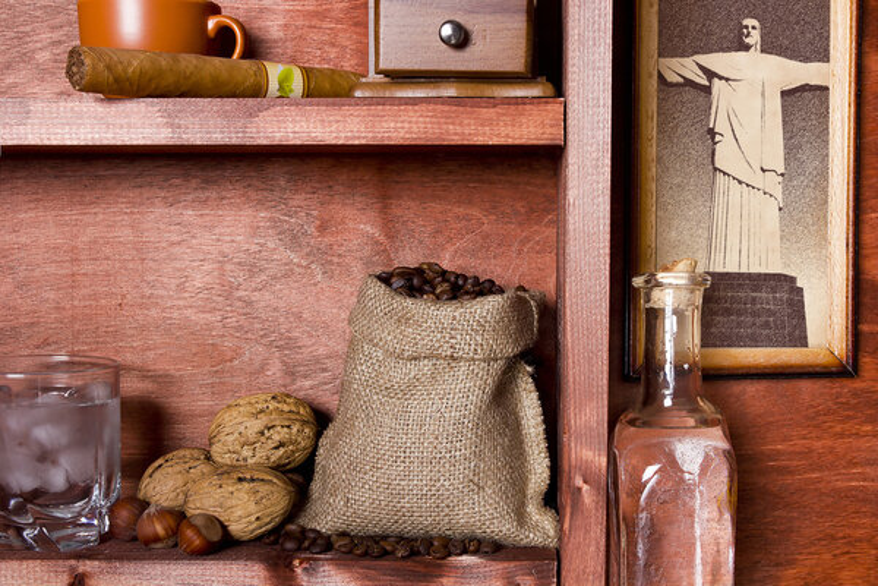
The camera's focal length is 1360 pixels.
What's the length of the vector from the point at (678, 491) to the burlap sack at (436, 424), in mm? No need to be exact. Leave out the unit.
97

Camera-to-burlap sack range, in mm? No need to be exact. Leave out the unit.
537

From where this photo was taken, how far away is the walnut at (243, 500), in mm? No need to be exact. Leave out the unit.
539

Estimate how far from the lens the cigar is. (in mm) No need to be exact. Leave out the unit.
529

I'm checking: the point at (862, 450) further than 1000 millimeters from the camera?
no

